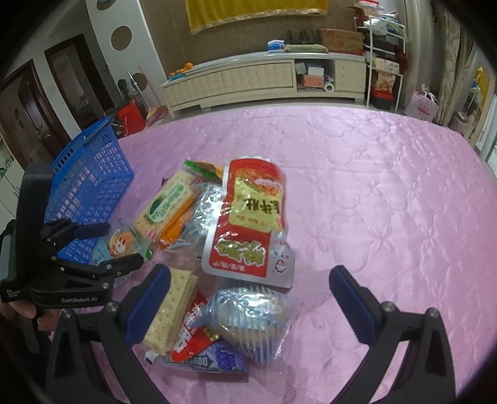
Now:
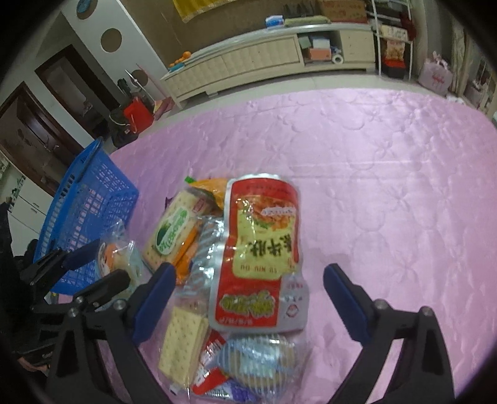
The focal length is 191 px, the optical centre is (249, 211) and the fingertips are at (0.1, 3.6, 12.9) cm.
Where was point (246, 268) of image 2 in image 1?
[241, 218]
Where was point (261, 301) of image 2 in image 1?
[253, 250]
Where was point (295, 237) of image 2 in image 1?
[282, 207]
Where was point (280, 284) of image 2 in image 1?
[270, 238]
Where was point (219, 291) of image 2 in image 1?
[215, 237]
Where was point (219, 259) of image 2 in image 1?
[217, 212]
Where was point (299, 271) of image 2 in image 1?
[285, 235]
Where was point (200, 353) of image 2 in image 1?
[184, 314]
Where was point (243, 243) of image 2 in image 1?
[239, 200]
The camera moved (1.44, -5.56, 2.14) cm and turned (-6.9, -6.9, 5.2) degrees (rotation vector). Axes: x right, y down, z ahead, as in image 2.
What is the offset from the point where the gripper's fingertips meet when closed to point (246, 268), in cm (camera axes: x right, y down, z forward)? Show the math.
Match in image 1: (241, 218)
Lens distortion: small
Corrected for the turn = (241, 218) rotated by (6.9, 6.9, -5.2) degrees = (264, 195)
Parallax in y = 195 - 268 = -73 px
Pixels from centre = 195 - 211 = -16 px
Depth = (focal length × move down - pixels from centre × move ahead) / parallax = (191 × (-5.56) - (-16) × 2.14) / (-73) = (-1061.96 - (-34.24)) / (-73) = -1027.72 / (-73) = 14.1 cm
Right of the camera ≈ -0.3 cm
Down from the camera ≈ 4.4 cm
Offset = (right, down, depth) - fingertips = (-0.3, 4.4, 14.1) - (0.1, 3.6, 12.9) = (-0.4, 0.8, 1.2) cm
Between the fingers? maybe
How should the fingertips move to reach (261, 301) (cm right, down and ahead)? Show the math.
Match in image 1: (253, 250)
Lens distortion: too large to triangulate
Depth ≈ 13.0 cm
Right of the camera ≈ 0.9 cm
Down from the camera ≈ 6.7 cm
Offset = (right, down, depth) - fingertips = (0.9, 6.7, 13.0) - (0.1, 3.6, 12.9) = (0.8, 3.1, 0.1) cm
Between the fingers? no
